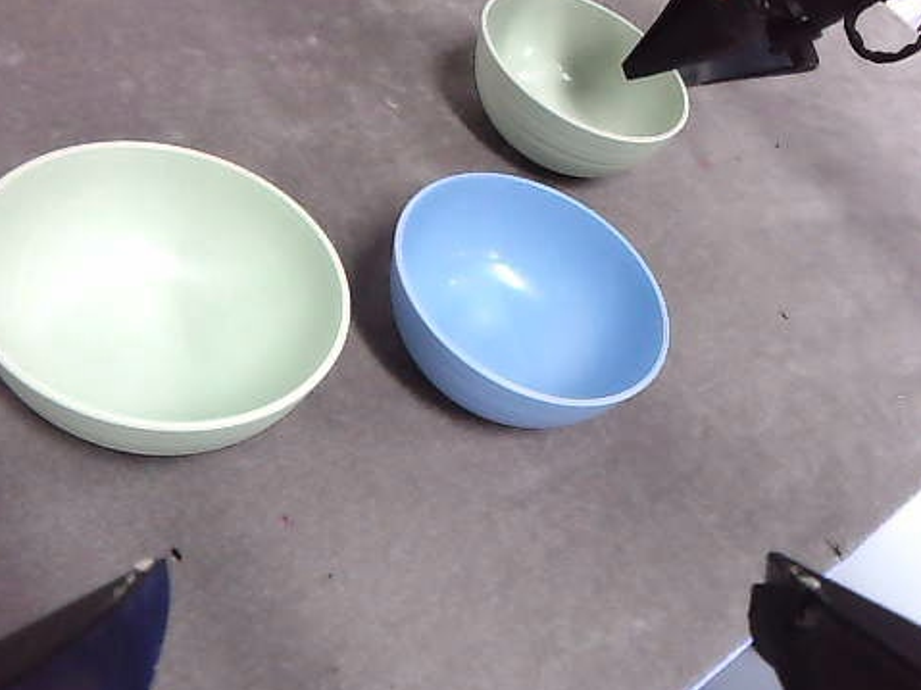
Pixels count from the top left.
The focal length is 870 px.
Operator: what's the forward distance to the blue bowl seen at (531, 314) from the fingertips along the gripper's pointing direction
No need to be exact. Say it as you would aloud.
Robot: Three hundred twenty-six millimetres
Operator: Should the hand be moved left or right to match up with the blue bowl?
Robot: Right
